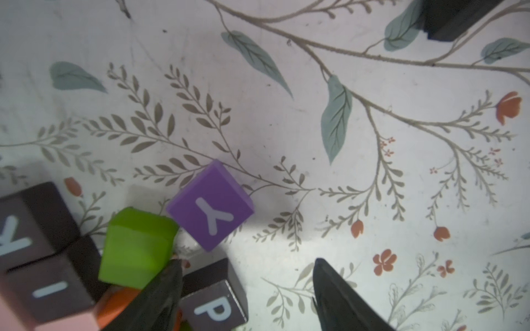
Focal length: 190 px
The Euclidean distance from the gripper fingertips to the green block at pixel (138,246) is 2.2 inches.
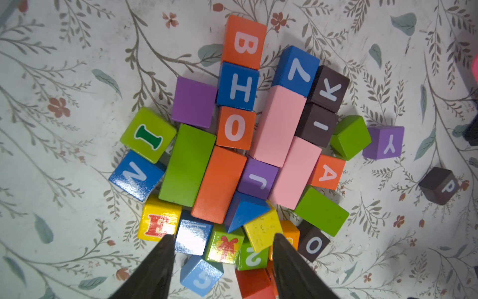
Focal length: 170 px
The Euclidean distance from the gripper fingertips to the pink bar is 3.5 inches.
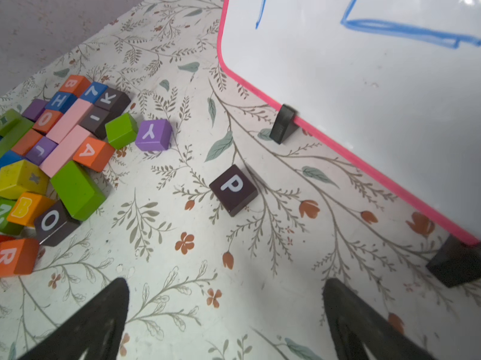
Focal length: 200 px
The Euclidean distance from the gripper fingertips to the block at pixel (93,152) is 8.0 inches.
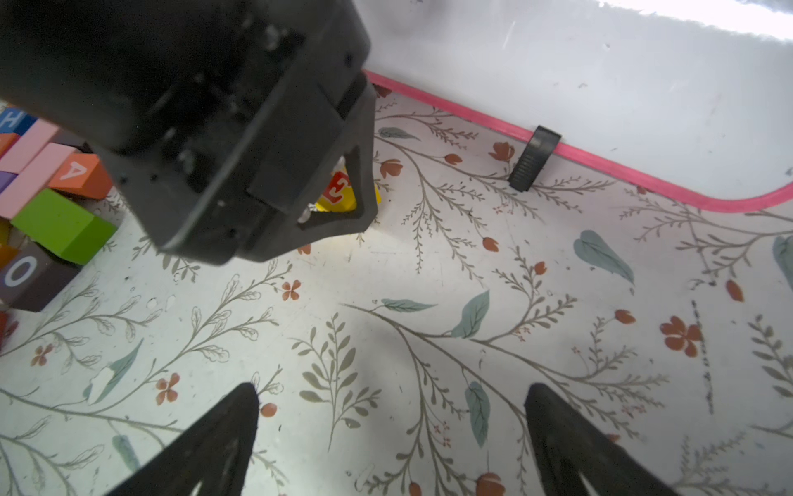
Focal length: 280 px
The Euclidean distance from the gripper fingertips to the green block at pixel (64,223) is 9.4 inches.
